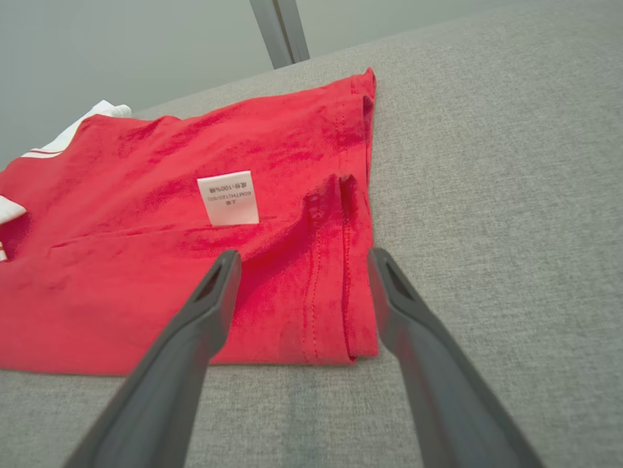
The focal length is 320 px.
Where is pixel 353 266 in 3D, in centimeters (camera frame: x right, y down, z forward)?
(2.0, 1.5, 15.2)

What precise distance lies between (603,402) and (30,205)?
1.261ft

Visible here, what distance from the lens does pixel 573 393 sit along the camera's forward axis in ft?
0.375

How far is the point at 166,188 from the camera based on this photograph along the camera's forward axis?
0.691 ft

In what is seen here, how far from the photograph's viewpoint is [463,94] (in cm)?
22.1

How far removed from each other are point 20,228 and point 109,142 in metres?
0.104

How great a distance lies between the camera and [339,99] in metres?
0.208

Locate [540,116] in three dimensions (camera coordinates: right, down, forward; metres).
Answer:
(0.134, -0.069, 0.192)

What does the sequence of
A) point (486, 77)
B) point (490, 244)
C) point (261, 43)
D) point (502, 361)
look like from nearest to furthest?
point (502, 361)
point (490, 244)
point (486, 77)
point (261, 43)

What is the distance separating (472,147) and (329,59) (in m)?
0.191

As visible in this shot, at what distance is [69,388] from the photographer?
161 mm

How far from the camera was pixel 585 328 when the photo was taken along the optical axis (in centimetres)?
12.4

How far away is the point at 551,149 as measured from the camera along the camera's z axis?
0.175m

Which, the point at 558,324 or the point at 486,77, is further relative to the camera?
the point at 486,77

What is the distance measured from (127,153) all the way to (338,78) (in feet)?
0.652

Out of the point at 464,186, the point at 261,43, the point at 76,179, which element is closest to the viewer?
the point at 464,186

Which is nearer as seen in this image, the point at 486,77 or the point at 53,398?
the point at 53,398

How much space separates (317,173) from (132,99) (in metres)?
0.660

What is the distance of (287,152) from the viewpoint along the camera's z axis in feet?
0.686

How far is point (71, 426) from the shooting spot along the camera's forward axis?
0.149 m

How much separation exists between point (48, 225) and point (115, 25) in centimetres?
51.1

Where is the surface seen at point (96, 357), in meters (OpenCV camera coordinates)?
(-0.113, 0.065, 0.160)

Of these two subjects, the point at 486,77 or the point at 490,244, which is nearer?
the point at 490,244
